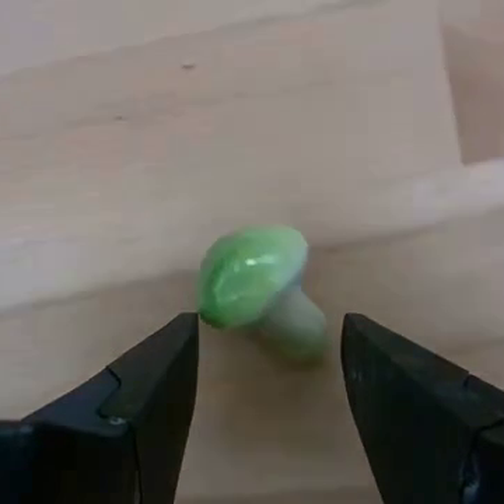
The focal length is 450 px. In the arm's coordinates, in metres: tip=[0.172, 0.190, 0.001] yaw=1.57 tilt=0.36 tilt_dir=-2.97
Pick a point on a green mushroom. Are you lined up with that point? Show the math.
Green mushroom: pixel (256, 291)
Going straight down, the gripper lands at: (256, 329)
Error right in the image: about 0.000 m
Error up in the image: about 0.011 m
Image right, in the arm's axes = (cos(yaw), sin(yaw)) = (cos(1.57), sin(1.57)) = (0.001, 1.000)
Image up, in the arm's axes = (-sin(yaw), cos(yaw)) = (-1.000, 0.001)
Move = error right * image right + error up * image up = 0.000 * (0.001, 1.000) + 0.011 * (-1.000, 0.001) = (-0.011, 0.000) m
Goal = tip + move = (0.172, 0.190) + (-0.011, 0.000) = (0.161, 0.190) m
Distance to move = sqrt((-0.011)^2 + 0.000^2) = 0.011 m
Lined up (within 0.02 m)? 0.011 < 0.02, so yes
